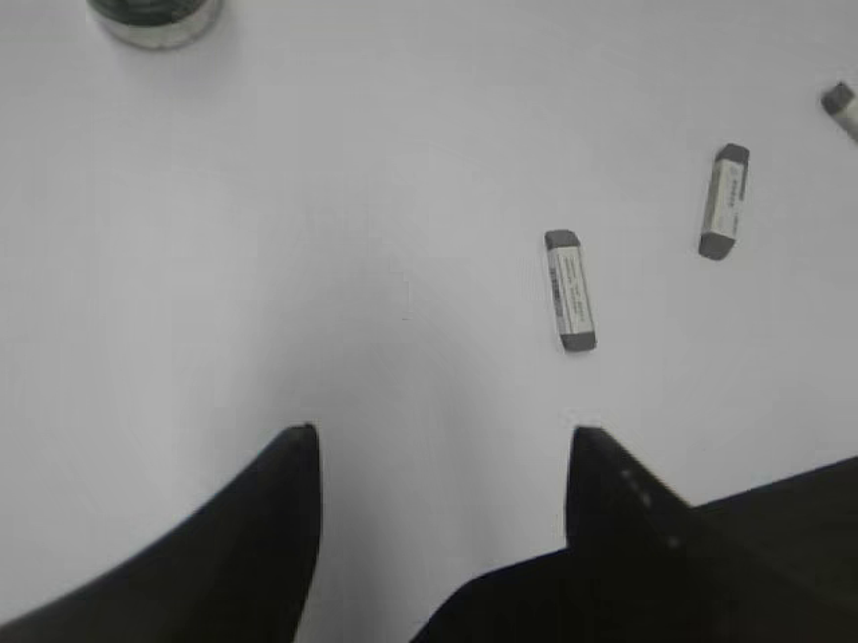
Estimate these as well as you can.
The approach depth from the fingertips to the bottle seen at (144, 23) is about 220 millimeters.
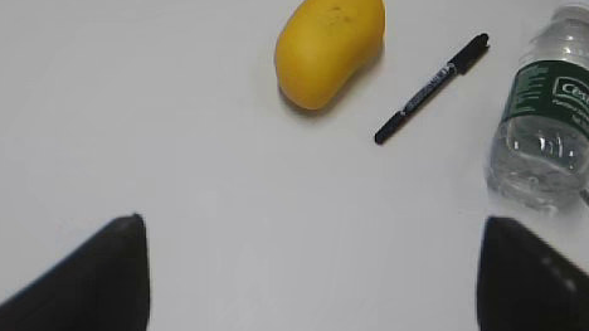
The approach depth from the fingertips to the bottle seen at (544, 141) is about 244 millimeters.
